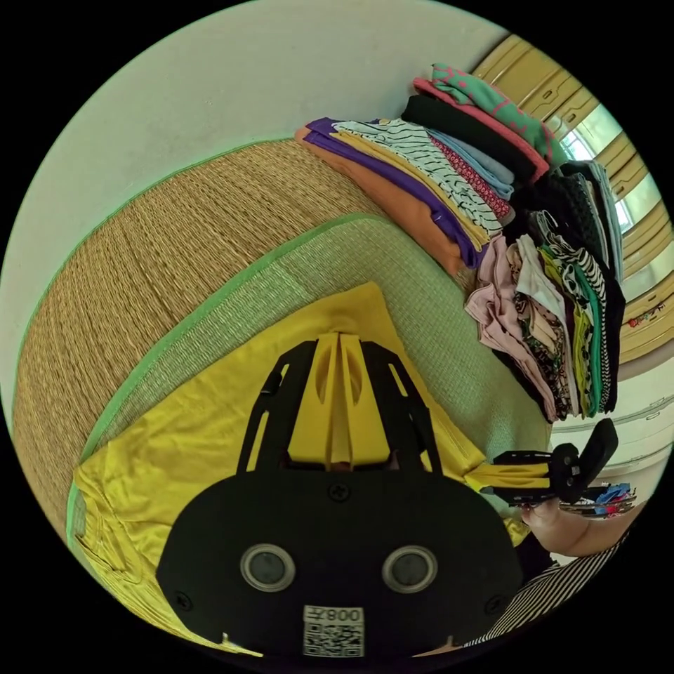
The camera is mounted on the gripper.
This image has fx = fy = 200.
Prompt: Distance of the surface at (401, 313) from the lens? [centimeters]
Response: 21.3

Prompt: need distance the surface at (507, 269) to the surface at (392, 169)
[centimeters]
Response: 27.5

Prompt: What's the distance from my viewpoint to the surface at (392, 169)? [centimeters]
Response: 20.3

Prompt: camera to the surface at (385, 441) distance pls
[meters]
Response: 0.065

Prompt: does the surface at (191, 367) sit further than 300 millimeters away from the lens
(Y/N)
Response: N

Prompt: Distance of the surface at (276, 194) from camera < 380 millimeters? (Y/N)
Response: Y

